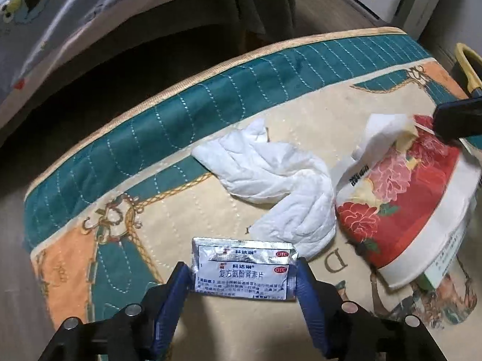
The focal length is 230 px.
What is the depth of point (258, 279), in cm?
11.5
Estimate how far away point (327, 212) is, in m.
0.119
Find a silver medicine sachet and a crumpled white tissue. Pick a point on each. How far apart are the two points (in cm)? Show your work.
Silver medicine sachet: at (244, 273), depth ≈ 11.5 cm
Crumpled white tissue: at (279, 179), depth ≈ 12.7 cm
Gap in the image plane ≈ 5.4 cm
Depth gap = 12.7 - 11.5 = 1.2 cm
Total distance = √(gap in the image plane² + depth gap²) = √(5.4² + 1.2²) = 5.5 cm
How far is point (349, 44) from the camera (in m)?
0.169
